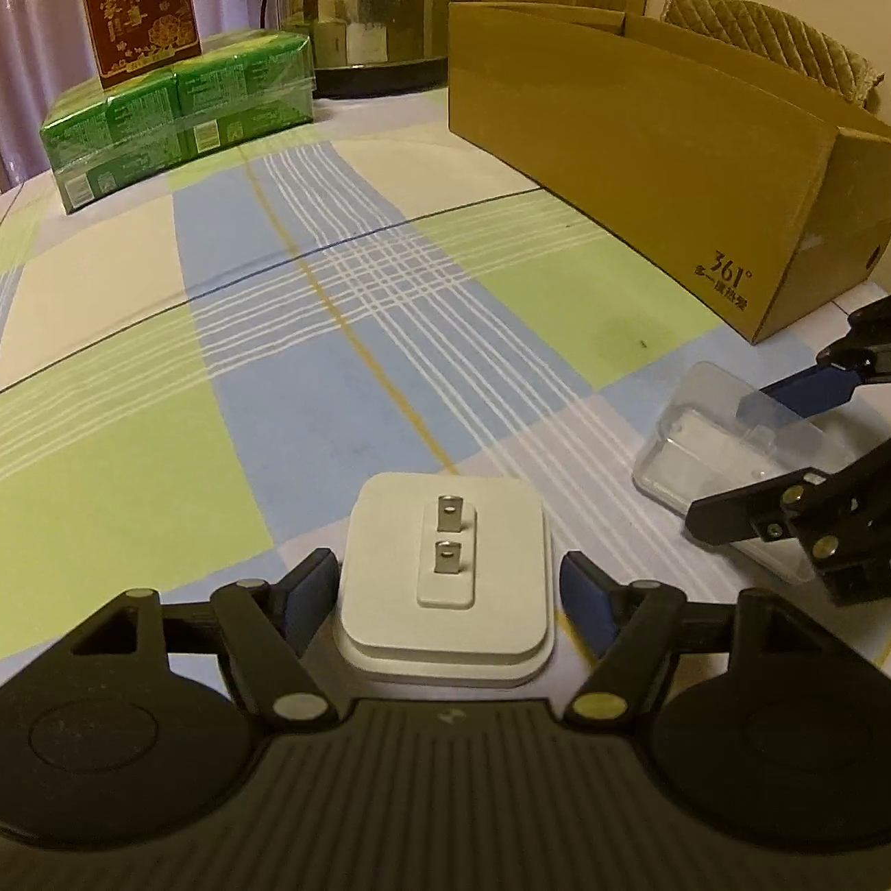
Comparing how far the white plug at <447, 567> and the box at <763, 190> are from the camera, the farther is the box.
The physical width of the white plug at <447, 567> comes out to 0.056 meters.
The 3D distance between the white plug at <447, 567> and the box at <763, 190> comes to 0.220 meters.
